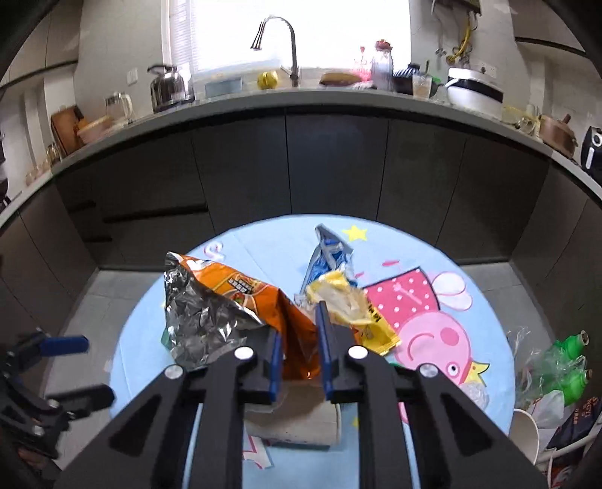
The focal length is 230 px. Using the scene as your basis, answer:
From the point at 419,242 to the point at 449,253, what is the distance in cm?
85.2

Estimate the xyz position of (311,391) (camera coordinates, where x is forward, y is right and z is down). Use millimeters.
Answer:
(167, 8, 117)

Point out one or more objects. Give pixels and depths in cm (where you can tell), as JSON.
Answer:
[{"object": "round table", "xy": [482, 303], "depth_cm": 27.2}, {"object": "orange foil snack bag", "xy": [226, 305], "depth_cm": 11.1}, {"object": "paper cup", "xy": [525, 433]}, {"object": "cluttered countertop", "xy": [339, 100], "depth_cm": 61.0}, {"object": "blue wrapper", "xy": [329, 256], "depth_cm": 31.3}, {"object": "yellow wrapper", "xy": [354, 312], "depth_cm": 24.6}]

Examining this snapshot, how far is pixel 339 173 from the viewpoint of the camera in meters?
0.782

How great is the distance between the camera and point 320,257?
0.344 metres

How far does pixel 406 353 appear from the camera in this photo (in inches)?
9.33

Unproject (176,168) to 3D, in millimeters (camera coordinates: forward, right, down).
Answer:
(761, -485, -318)

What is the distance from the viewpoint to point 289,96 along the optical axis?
0.606 m

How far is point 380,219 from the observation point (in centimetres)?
90.6

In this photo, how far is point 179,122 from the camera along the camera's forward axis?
64.1 cm

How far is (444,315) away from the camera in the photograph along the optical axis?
0.269m

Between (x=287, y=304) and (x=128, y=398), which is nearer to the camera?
(x=287, y=304)

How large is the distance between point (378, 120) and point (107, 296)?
1.655 meters

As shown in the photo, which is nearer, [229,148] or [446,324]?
[446,324]

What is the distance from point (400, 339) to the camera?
0.253 meters

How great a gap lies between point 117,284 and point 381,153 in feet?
5.156

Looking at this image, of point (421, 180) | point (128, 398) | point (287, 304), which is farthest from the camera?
point (421, 180)

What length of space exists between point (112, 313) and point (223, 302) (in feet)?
4.425
